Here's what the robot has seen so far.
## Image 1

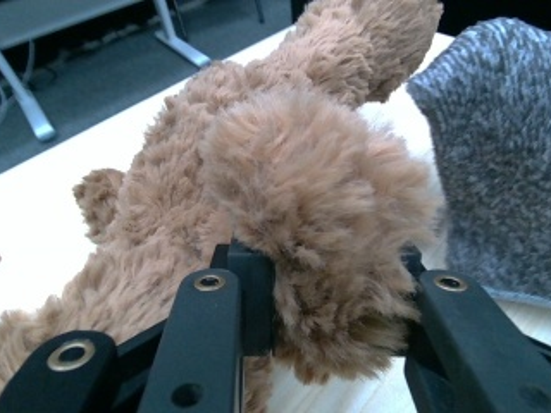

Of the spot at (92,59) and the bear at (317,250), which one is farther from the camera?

spot at (92,59)

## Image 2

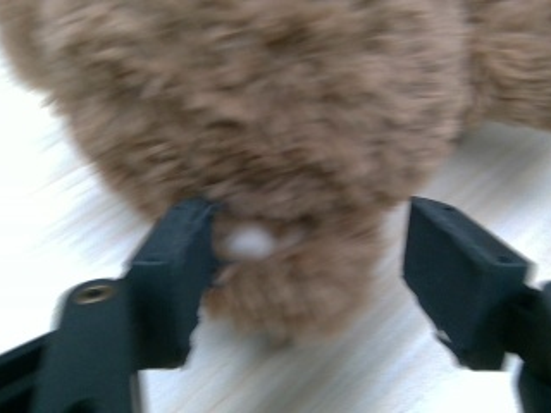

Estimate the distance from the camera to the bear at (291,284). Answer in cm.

9.3

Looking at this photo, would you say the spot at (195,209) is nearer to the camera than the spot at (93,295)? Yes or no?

no

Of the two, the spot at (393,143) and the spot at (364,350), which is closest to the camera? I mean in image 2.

spot at (393,143)

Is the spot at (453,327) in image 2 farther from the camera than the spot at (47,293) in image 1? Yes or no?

no

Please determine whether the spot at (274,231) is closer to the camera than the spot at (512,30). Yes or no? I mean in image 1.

yes

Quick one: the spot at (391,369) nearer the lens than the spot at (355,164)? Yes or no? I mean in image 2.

no

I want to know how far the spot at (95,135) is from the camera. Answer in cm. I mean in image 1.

37.2

